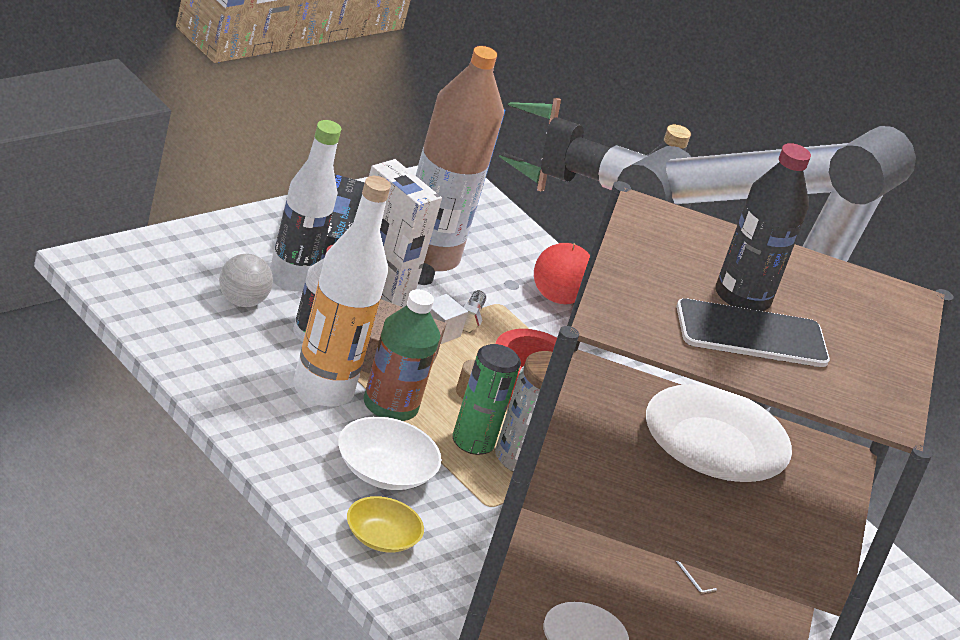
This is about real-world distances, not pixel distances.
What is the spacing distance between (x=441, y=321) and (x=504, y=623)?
494 mm

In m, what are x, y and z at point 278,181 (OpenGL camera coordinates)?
(-0.385, 0.264, -5.020)

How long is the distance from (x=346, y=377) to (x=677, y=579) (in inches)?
18.22

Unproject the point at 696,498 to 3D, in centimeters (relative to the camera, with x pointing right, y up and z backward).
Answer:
(23.1, -19.1, -280.6)

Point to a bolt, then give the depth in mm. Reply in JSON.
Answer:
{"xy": [474, 310], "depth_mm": 3339}

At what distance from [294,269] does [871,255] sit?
2.268 m

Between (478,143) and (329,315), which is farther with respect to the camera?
(478,143)

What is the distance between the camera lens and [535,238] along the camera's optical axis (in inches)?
140.67

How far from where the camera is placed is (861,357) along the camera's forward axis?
2.696 metres

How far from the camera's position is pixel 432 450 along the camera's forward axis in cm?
309.7

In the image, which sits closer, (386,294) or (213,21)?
(386,294)

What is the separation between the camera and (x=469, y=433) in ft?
10.270

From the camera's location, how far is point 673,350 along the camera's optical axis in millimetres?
2622

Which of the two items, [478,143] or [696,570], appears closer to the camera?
[696,570]

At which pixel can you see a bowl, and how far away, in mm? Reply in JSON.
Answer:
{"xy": [389, 453], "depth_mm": 3110}

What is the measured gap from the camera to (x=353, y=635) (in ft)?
13.272

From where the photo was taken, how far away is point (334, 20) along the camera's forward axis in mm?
5457

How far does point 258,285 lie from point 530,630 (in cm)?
60.8

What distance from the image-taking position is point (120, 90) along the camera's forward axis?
175.02 inches
